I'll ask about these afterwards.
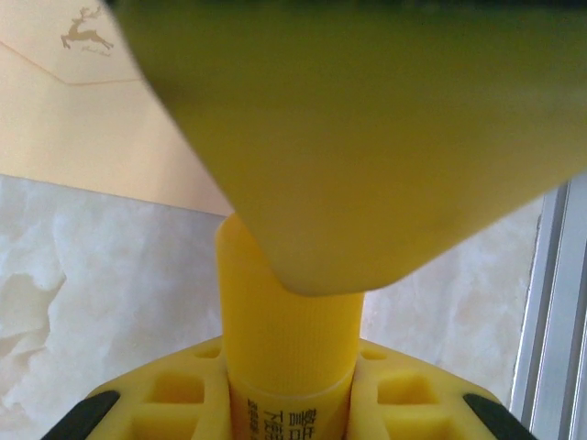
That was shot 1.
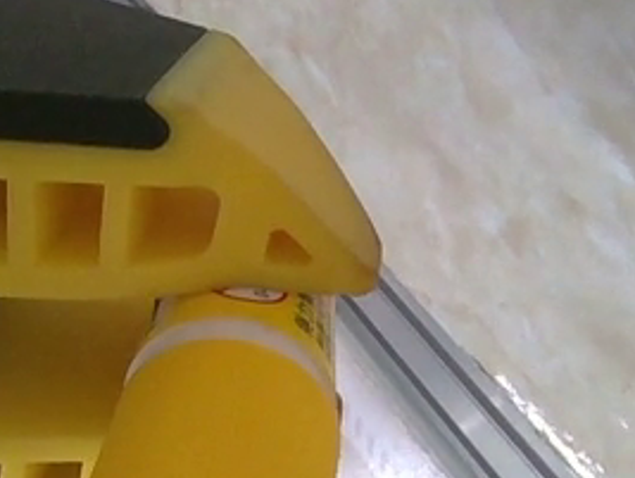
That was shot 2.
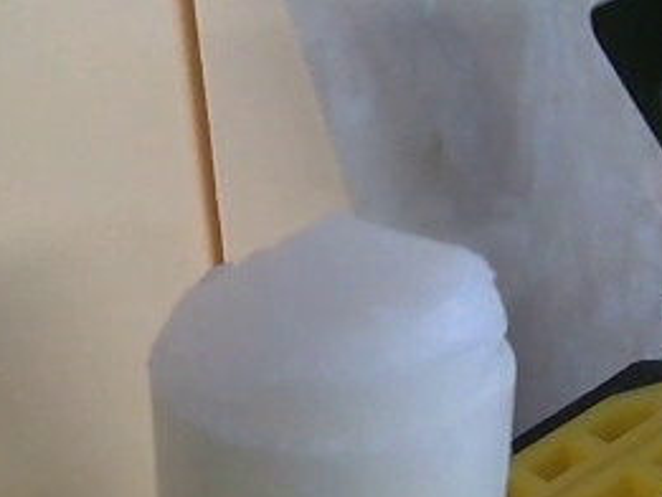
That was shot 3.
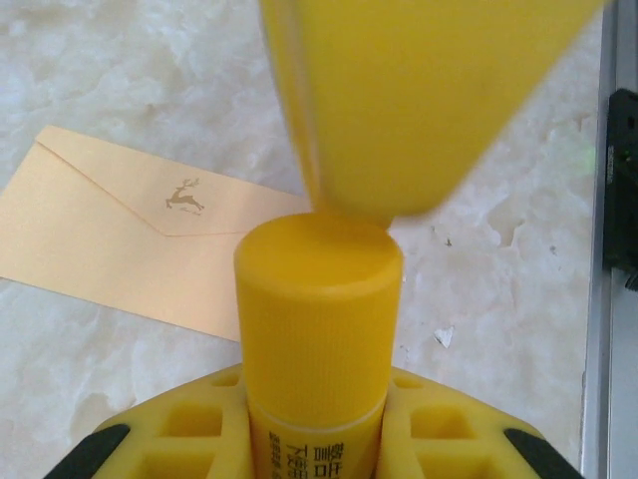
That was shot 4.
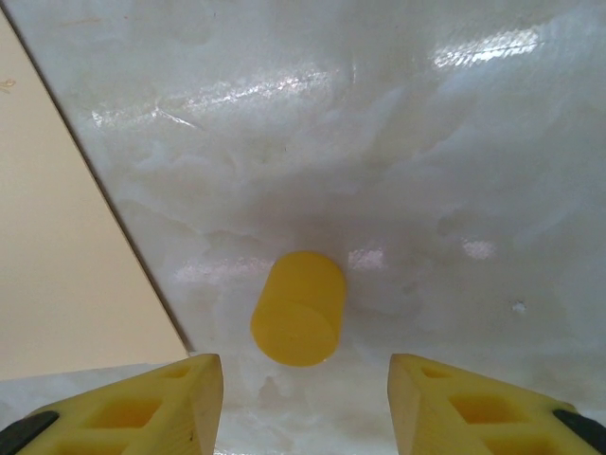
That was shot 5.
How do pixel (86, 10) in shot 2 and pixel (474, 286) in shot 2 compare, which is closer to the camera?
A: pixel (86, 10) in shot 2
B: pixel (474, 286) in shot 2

A

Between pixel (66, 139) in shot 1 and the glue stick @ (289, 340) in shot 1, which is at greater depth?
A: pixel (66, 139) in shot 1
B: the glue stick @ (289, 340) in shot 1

A

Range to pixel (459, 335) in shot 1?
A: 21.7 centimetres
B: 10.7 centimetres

A

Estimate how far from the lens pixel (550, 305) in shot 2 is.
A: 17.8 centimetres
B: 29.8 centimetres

B

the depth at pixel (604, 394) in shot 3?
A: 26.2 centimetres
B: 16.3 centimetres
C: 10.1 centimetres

B

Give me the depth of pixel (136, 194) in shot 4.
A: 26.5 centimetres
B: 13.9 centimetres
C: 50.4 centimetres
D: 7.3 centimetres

A

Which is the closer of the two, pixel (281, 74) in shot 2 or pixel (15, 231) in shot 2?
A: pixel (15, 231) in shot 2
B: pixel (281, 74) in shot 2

A

